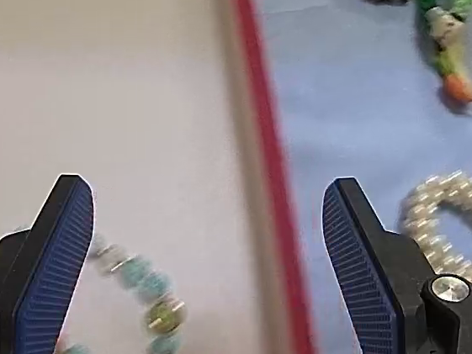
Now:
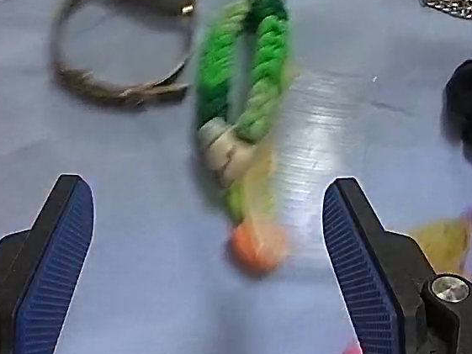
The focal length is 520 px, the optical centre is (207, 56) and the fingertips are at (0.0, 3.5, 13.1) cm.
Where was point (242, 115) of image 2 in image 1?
[452, 8]
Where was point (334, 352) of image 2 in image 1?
out of view
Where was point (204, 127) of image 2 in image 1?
[430, 11]
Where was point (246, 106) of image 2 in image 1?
[452, 6]
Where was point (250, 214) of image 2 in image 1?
[455, 71]
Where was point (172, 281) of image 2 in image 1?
[408, 103]
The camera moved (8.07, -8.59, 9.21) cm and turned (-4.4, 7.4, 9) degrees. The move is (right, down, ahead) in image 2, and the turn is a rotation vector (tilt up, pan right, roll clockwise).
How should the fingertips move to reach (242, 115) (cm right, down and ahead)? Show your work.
Same point in image 1: (452, 8)
Lens distortion: significant, but it mostly cancels in the depth
With the camera's turn undone = (452, 8) rotated by (4.4, -7.4, -9) degrees = (364, -61)
Parallax in y = -61 - 115 = -176 px
Pixels from centre = -61 - 56 = -117 px
Depth = (focal length · move down - pixels from centre · move ahead) / parallax = (520 · (-8.59) - (-117) · 9.21) / (-176) = (-4466.8 - (-1077.57)) / (-176) = -3389.23 / (-176) = 19.3 cm
Right of the camera = (x - centre x) · depth / focal length = (242 - 207) · 19.3 / 520 = 1.3 cm
Down from the camera = (y - centre y) · depth / focal length = (115 - 56) · 19.3 / 520 = 2.2 cm
From the fingertips = (right, down, depth) - fingertips = (1.3, 2.2, 19.3) - (0.0, 3.5, 13.1) = (1.3, -1.3, 6.2) cm
Between the fingers? no
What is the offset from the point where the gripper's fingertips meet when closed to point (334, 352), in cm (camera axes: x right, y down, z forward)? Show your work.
Same point in image 1: out of view, so can't triangulate
Depth ≈ 15.9 cm
Right of the camera ≈ 4.5 cm
Down from the camera ≈ 10.5 cm
From the fingertips = (right, down, depth) - fingertips = (4.5, 10.5, 15.9) - (0.0, 3.5, 13.1) = (4.5, 7.0, 2.8) cm
Between the fingers? no
